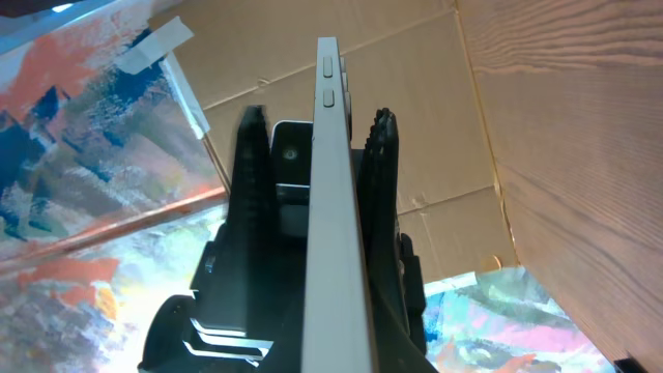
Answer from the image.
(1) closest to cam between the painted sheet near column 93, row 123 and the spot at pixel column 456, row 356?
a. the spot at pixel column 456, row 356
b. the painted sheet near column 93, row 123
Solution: b
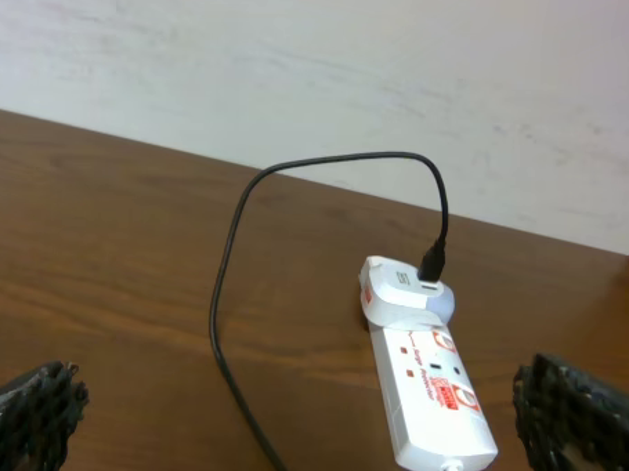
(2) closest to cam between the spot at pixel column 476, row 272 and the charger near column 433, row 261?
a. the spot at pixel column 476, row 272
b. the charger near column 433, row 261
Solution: b
